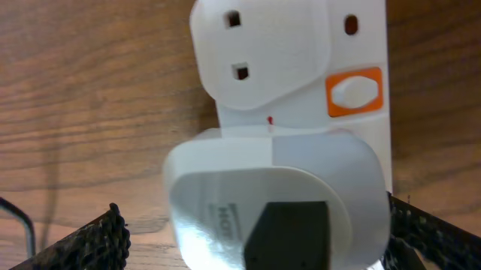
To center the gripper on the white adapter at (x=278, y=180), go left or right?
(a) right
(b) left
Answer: a
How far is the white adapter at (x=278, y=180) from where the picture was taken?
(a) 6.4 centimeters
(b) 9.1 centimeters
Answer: a
